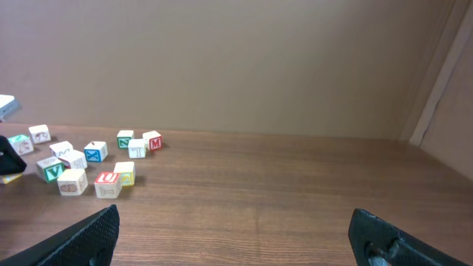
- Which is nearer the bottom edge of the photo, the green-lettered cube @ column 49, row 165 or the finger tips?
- the finger tips
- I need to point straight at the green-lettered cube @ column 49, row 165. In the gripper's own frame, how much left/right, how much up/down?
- left by 310 mm / down by 144 mm
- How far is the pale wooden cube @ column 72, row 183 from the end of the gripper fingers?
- ~374 mm
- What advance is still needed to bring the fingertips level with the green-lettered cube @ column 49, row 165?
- ~263 mm
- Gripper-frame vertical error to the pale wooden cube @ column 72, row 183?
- down by 155 mm
